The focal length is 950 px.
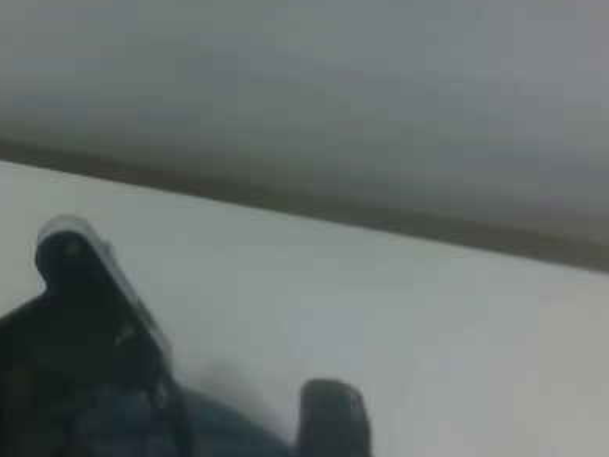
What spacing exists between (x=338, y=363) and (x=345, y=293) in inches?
2.10

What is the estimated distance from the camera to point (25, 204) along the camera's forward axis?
2.501 feet

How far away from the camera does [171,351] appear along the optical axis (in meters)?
0.691

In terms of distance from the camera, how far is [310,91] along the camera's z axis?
27.45 inches

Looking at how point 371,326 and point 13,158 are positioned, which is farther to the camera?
point 13,158

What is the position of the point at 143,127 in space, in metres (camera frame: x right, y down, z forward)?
(-0.137, -0.086, 0.798)

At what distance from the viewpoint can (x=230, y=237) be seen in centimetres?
72.9

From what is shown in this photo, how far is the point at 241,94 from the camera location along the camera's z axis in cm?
71.9

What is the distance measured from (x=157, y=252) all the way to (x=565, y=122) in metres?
0.311

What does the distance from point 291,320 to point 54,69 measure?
0.276 m

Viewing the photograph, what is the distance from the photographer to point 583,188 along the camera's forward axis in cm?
73.1

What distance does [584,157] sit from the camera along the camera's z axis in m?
0.695

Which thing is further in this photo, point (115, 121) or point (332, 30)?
point (115, 121)

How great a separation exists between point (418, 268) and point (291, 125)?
15.0 centimetres

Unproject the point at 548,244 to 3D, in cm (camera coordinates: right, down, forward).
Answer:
(19.5, 1.3, 78.9)

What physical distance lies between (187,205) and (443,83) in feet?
0.734

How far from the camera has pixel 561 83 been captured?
2.066ft

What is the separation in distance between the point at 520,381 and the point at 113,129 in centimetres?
39.3

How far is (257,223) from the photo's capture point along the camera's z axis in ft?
2.401

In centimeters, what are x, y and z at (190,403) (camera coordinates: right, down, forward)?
(-8.0, 12.2, 66.4)
